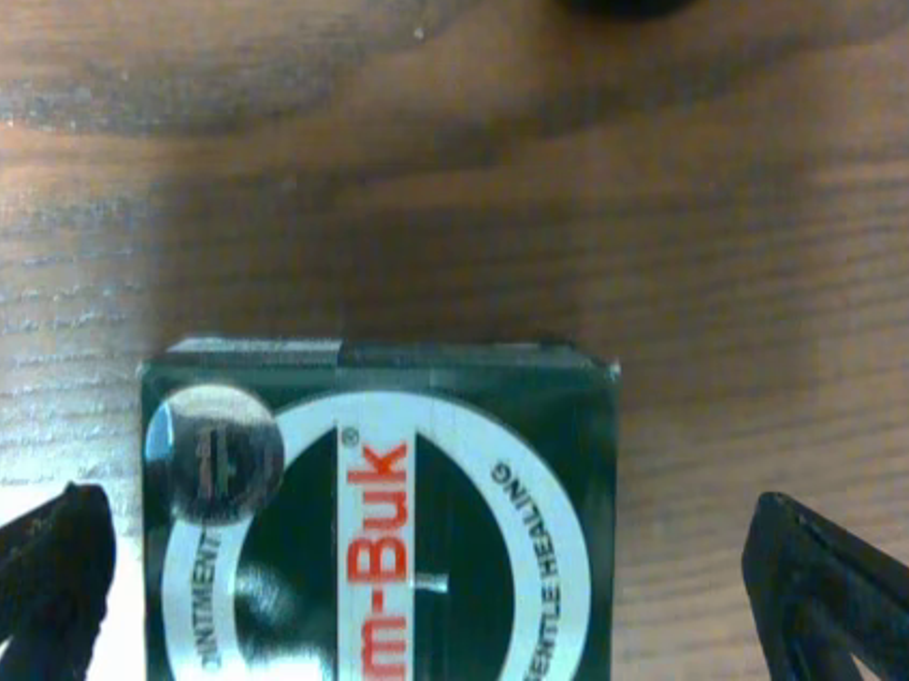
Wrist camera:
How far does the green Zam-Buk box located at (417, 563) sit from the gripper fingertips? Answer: 0.6 cm.
